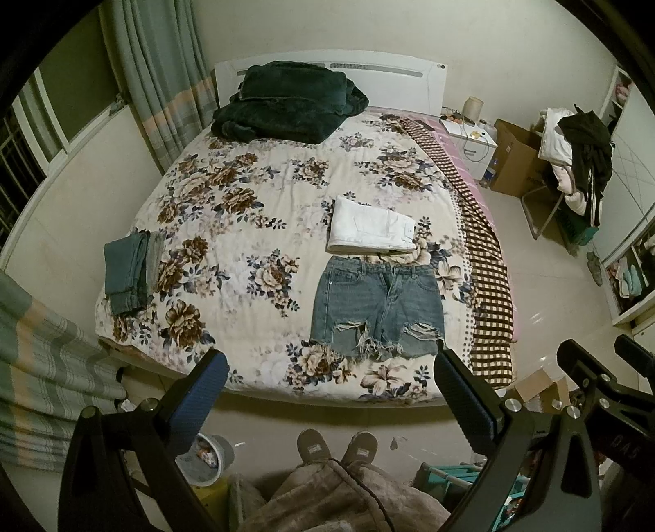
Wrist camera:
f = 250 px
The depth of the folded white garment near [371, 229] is 37.9 in.
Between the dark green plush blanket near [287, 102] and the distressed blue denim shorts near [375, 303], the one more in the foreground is the distressed blue denim shorts.
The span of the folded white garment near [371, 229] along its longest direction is 13.4 in.
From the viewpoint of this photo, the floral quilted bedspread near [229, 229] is 39.9 in away.
